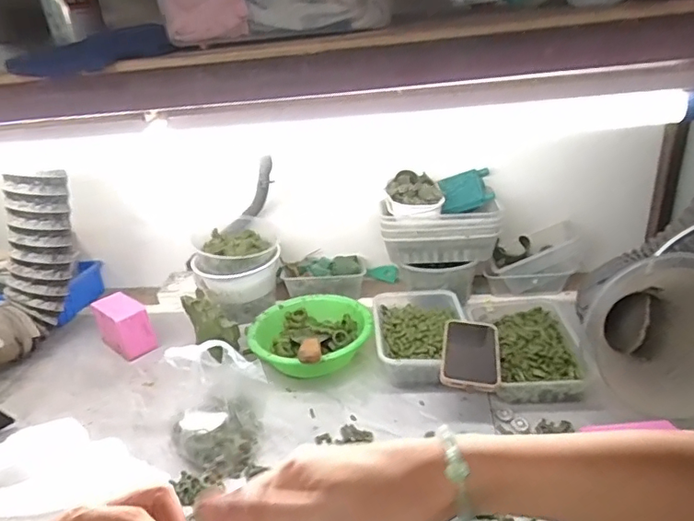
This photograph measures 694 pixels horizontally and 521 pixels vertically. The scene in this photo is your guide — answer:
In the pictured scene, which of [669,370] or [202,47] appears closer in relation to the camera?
[202,47]

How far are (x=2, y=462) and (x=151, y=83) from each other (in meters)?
0.442

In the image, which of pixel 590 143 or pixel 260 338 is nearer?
pixel 260 338

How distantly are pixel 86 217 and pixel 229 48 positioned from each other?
0.842 m

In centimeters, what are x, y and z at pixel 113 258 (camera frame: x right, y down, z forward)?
(-55.1, -0.5, 121.7)

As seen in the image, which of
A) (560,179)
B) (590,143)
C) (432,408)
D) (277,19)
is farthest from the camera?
(560,179)

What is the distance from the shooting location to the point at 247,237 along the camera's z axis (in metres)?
1.023

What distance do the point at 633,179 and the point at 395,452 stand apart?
94.8cm

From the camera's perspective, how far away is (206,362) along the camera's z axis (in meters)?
0.683

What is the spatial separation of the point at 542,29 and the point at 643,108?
0.284m

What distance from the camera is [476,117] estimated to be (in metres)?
1.134

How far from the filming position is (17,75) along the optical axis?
515 mm

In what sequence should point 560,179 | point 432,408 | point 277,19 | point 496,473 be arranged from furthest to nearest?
point 560,179 > point 432,408 > point 277,19 > point 496,473

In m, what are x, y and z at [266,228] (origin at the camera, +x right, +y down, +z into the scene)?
(-0.166, -0.066, 1.064)

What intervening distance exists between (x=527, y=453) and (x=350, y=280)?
2.488ft

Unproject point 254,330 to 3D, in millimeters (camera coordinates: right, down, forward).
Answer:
(-157, 120, 875)

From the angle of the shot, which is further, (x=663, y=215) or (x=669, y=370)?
(x=663, y=215)

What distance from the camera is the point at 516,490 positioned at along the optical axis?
26.8cm

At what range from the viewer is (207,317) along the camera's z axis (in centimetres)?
88.4

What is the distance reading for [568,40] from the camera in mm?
449

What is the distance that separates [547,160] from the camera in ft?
3.530

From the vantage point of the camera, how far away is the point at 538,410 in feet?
2.369

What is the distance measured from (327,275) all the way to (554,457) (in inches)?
30.86
